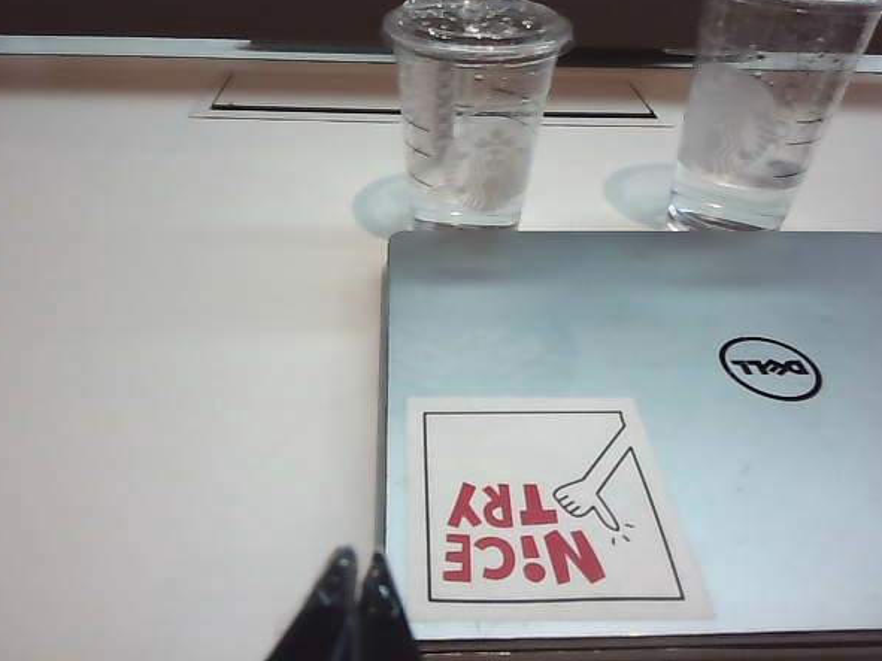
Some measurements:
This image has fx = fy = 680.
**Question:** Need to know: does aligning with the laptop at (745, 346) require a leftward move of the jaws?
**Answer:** No

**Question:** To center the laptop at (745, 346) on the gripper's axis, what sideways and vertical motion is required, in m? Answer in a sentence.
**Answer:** It's 0.149 m to the right and 0.084 m down in the gripper's frame.

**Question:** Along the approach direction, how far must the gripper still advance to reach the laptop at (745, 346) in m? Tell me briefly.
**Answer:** Approx. 0.193 m.

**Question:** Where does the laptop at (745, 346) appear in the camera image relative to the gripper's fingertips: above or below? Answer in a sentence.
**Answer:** In the camera image, the laptop at (745, 346) is above the gripper's fingertips.

